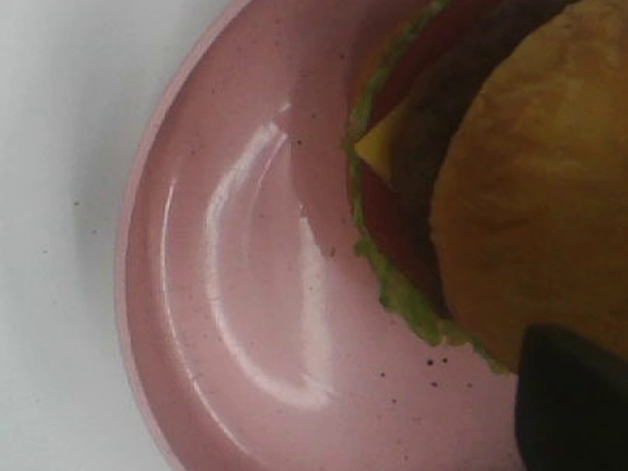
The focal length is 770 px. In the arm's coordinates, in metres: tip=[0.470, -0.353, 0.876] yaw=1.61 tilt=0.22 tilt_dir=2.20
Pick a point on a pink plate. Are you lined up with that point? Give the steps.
Pink plate: at (348, 443)
Going straight down, the gripper lands at: (127, 220)
Gap right in the picture ≈ 0.070 m
Gap up in the picture ≈ -0.079 m
Picture right, in the arm's axes = (cos(yaw), sin(yaw)) = (cos(1.61), sin(1.61)) = (-0.039, 0.999)
Picture up, in the arm's axes = (-sin(yaw), cos(yaw)) = (-0.999, -0.039)
Move = gap right × picture right + gap up × picture up = 0.070 × (-0.039, 0.999) + (-0.079) × (-0.999, -0.039) = (0.076, 0.073) m
Goal = tip + move = (0.470, -0.353) + (0.076, 0.073) = (0.546, -0.280) m
Length of the move = √(0.076² + 0.073²) = 0.105 m
Lined up (within 0.02 m)? 0.105 ≥ 0.02, so no
